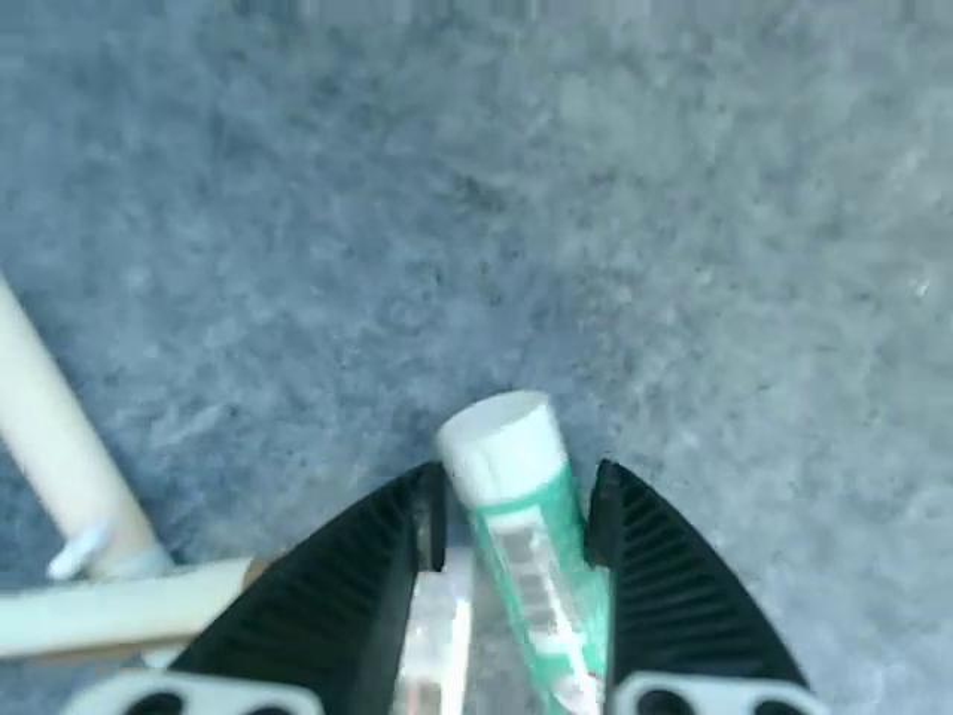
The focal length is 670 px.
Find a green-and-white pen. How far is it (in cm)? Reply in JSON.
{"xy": [514, 508], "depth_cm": 10.9}
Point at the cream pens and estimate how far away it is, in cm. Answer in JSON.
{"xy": [60, 432], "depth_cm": 11.6}
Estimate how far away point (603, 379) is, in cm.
12.6
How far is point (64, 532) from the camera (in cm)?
11.9
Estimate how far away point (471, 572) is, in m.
0.133
